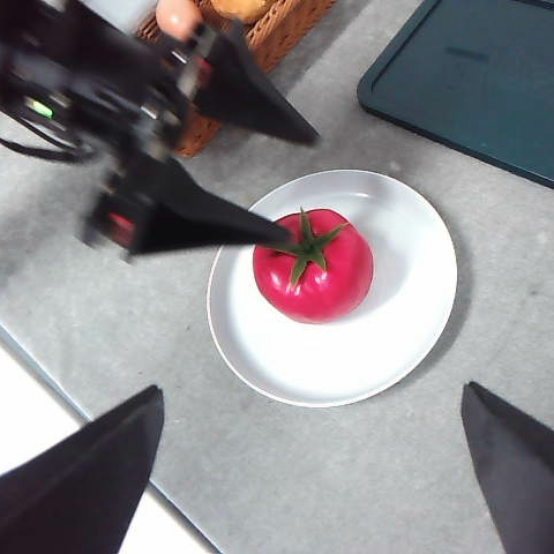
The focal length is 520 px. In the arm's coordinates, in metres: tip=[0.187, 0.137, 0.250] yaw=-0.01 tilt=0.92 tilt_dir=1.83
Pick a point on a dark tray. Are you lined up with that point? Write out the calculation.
Dark tray: pixel (553, 91)
Where the gripper would land if lowered straight down: (433, 502)
Offset right in the picture ≈ 0.120 m
Offset up in the picture ≈ 0.284 m
Picture right, in the arm's axes = (cos(yaw), sin(yaw)) = (cos(-0.01), sin(-0.01)) = (1.000, -0.010)
Picture up, in the arm's axes = (-sin(yaw), cos(yaw)) = (0.010, 1.000)
Move = offset right · picture right + offset up · picture up = 0.120 · (1.000, -0.010) + 0.284 · (0.010, 1.000) = (0.123, 0.283) m
Target = tip + move = (0.187, 0.137) + (0.123, 0.283) = (0.310, 0.420) m
Distance to move = √(0.123² + 0.283²) = 0.309 m
Lined up (within 0.02 m)? 0.309 ≥ 0.02, so no
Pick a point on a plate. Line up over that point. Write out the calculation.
Plate: pixel (341, 362)
Where the gripper would land if lowered straight down: (433, 502)
Offset right in the picture ≈ -0.053 m
Offset up in the picture ≈ 0.088 m
Picture right, in the arm's axes = (cos(yaw), sin(yaw)) = (cos(-0.01), sin(-0.01)) = (1.000, -0.010)
Picture up, in the arm's axes = (-sin(yaw), cos(yaw)) = (0.010, 1.000)
Move = offset right · picture right + offset up · picture up = -0.053 · (1.000, -0.010) + 0.088 · (0.010, 1.000) = (-0.052, 0.089) m
Target = tip + move = (0.187, 0.137) + (-0.052, 0.089) = (0.135, 0.226) m
Distance to move = √((-0.052)² + 0.089²) = 0.103 m
Lined up before the move (within 0.02 m)? 0.103 ≥ 0.02, so no
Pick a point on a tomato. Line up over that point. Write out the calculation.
Tomato: pixel (315, 277)
Where the gripper would land if lowered straight down: (433, 502)
Offset right in the picture ≈ -0.052 m
Offset up in the picture ≈ 0.124 m
Picture right, in the arm's axes = (cos(yaw), sin(yaw)) = (cos(-0.01), sin(-0.01)) = (1.000, -0.010)
Picture up, in the arm's axes = (-sin(yaw), cos(yaw)) = (0.010, 1.000)
Move = offset right · picture right + offset up · picture up = -0.052 · (1.000, -0.010) + 0.124 · (0.010, 1.000) = (-0.051, 0.125) m
Target = tip + move = (0.187, 0.137) + (-0.051, 0.125) = (0.136, 0.262) m
Distance to move = √((-0.051)² + 0.125²) = 0.135 m
Lined up before the move (within 0.02 m)? 0.135 ≥ 0.02, so no
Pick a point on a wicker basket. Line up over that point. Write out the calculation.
Wicker basket: pixel (289, 20)
Where the gripper would land if lowered straight down: (433, 502)
Offset right in the picture ≈ -0.080 m
Offset up in the picture ≈ 0.394 m
Picture right, in the arm's axes = (cos(yaw), sin(yaw)) = (cos(-0.01), sin(-0.01)) = (1.000, -0.010)
Picture up, in the arm's axes = (-sin(yaw), cos(yaw)) = (0.010, 1.000)
Move = offset right · picture right + offset up · picture up = -0.080 · (1.000, -0.010) + 0.394 · (0.010, 1.000) = (-0.076, 0.395) m
Target = tip + move = (0.187, 0.137) + (-0.076, 0.395) = (0.111, 0.532) m
Distance to move = √((-0.076)² + 0.395²) = 0.402 m
Lined up before the move (within 0.02 m)? 0.402 ≥ 0.02, so no
